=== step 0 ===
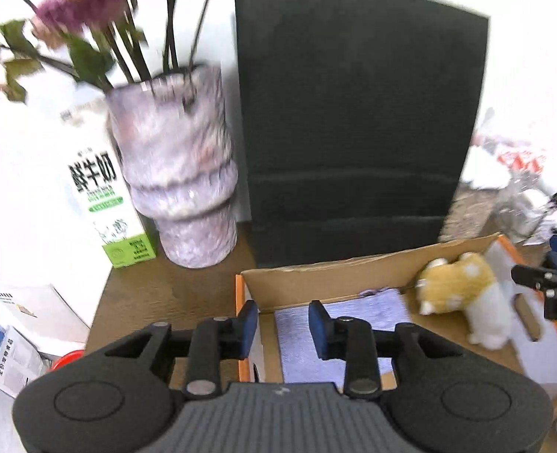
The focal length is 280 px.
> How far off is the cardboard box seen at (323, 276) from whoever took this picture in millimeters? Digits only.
264
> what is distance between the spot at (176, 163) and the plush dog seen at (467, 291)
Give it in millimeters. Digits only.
325
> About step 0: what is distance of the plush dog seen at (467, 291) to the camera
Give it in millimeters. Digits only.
242
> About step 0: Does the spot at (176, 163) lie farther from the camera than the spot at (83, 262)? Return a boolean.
False
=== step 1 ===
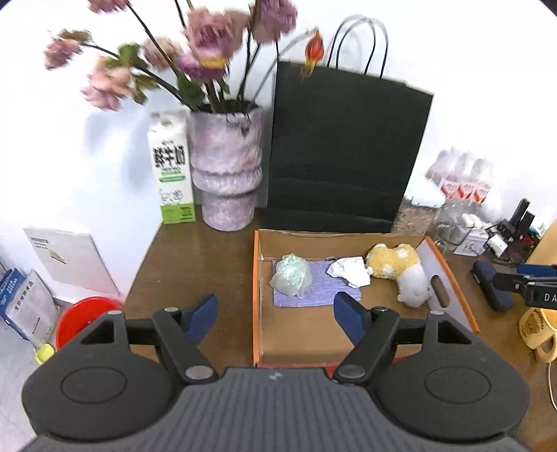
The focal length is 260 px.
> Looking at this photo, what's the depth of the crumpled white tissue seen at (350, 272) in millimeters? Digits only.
404
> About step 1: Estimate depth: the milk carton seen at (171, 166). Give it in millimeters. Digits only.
434
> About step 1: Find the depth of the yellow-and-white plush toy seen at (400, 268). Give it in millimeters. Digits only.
404
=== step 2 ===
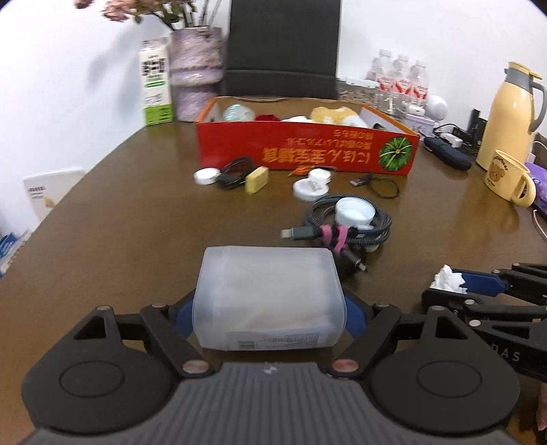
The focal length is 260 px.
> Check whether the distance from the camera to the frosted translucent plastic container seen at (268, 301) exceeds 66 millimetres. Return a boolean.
True
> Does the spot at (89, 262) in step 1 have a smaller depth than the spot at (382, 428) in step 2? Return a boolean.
False
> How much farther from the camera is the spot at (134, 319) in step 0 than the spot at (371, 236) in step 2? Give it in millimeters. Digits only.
74
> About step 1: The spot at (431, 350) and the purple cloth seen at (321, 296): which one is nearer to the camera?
spot at (431, 350)
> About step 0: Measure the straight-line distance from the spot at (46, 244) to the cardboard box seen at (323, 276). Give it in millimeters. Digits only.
577
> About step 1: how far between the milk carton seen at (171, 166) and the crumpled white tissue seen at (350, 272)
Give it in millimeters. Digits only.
360
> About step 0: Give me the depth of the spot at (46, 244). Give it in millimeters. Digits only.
443
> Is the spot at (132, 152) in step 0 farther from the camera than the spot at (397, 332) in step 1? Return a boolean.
True
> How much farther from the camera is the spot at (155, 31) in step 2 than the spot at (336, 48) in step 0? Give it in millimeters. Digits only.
283
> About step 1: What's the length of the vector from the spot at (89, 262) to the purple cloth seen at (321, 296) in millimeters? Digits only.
828
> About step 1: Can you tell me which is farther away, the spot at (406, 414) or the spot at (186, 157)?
spot at (186, 157)
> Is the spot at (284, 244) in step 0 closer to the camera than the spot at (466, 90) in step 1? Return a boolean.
True
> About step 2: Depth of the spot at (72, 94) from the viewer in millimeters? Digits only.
549
